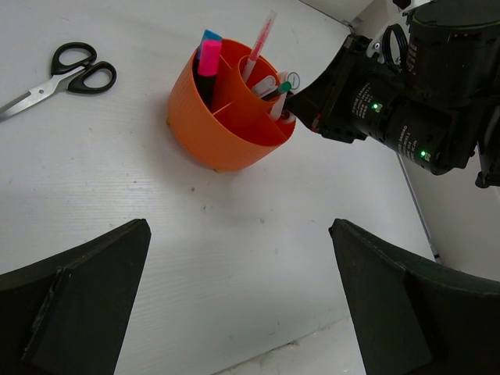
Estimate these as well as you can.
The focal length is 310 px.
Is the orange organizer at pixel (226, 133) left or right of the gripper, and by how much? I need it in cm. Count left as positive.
1.9

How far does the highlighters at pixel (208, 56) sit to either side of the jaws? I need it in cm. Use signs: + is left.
3.9

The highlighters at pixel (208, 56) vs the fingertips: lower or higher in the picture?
higher

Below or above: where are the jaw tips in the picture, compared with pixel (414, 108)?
below

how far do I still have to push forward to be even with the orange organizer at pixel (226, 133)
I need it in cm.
16.3

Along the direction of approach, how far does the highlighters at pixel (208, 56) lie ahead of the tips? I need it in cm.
22.7

